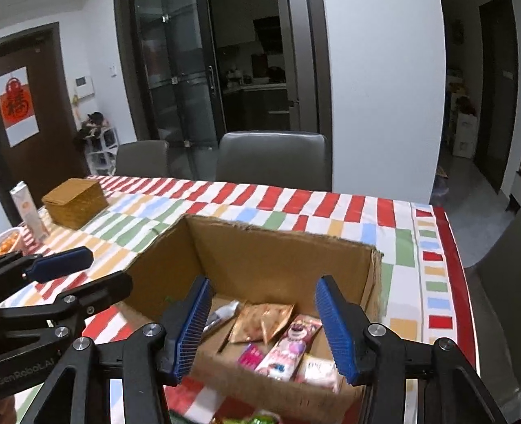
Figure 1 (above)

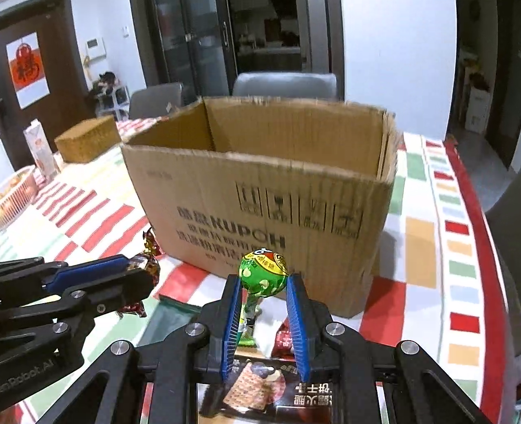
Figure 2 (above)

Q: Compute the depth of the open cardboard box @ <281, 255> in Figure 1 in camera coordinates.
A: Approx. 1 foot
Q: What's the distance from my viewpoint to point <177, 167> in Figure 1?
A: Approx. 7 feet
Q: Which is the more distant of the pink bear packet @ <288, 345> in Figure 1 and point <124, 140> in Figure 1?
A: Point <124, 140> in Figure 1
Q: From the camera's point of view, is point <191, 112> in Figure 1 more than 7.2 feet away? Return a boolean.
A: False
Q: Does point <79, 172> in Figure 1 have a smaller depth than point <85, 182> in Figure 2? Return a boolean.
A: False
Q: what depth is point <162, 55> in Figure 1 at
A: Approx. 5 feet
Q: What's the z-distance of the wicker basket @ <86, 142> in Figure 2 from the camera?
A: Approx. 2 feet
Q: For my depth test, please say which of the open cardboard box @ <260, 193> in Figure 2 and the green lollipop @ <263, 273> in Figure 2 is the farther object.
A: The open cardboard box
